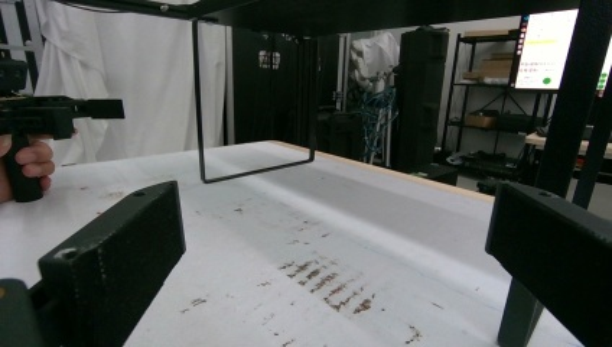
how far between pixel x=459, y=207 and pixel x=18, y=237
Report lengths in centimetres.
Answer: About 43.6 centimetres, straight-line.
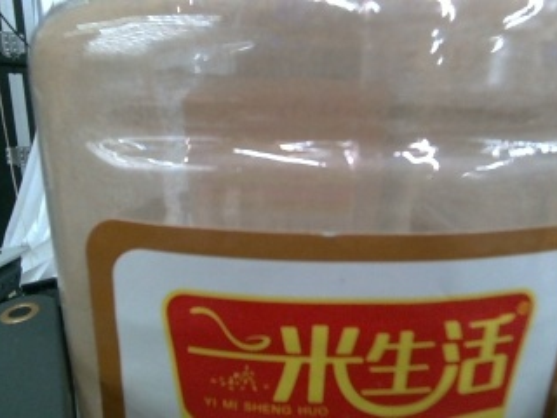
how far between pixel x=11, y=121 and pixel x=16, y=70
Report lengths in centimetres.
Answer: About 67.6 centimetres, straight-line.
